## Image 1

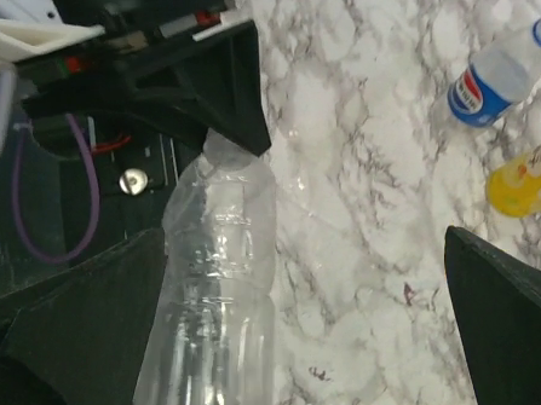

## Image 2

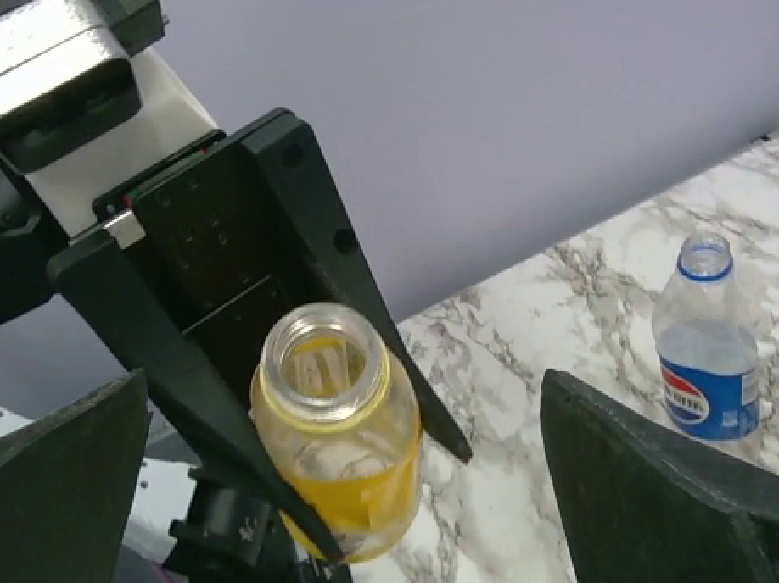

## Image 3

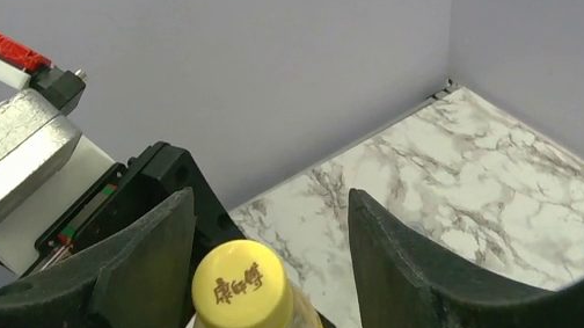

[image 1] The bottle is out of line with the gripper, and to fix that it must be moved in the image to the left.
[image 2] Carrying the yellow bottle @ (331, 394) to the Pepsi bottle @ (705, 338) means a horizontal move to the right in the frame.
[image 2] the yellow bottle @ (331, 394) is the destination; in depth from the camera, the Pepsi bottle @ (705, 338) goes closer
